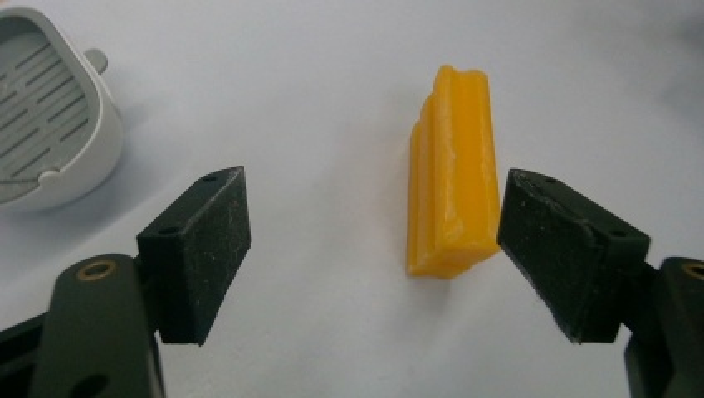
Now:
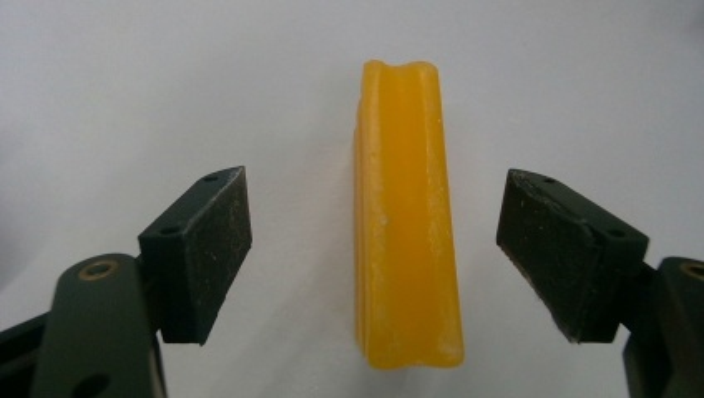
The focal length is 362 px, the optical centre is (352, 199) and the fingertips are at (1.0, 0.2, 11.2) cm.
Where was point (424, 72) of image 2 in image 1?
[480, 79]
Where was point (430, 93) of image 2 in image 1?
[484, 96]
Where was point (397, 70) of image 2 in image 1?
[462, 75]
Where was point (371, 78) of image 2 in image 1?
[443, 78]
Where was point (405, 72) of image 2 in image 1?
[467, 77]
